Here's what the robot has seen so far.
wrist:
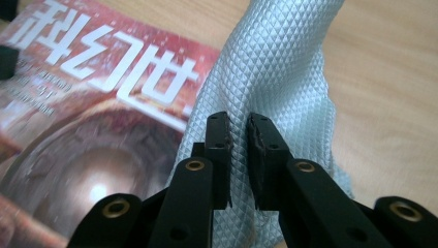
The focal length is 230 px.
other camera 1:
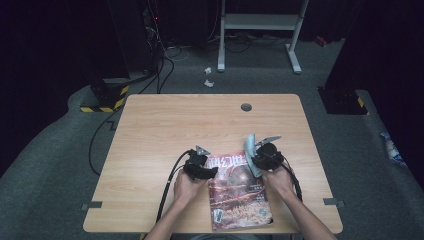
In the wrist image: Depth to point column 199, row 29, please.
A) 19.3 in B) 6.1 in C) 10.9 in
B
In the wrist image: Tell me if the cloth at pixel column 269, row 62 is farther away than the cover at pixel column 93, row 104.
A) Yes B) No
B
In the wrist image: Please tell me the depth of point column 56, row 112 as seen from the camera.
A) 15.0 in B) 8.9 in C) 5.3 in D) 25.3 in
C
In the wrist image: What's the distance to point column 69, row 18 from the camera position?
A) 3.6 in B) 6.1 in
B
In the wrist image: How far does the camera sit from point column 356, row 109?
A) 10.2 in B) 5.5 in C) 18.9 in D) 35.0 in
B
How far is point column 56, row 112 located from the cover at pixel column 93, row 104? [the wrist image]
0.9 in
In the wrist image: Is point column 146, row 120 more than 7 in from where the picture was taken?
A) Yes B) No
B
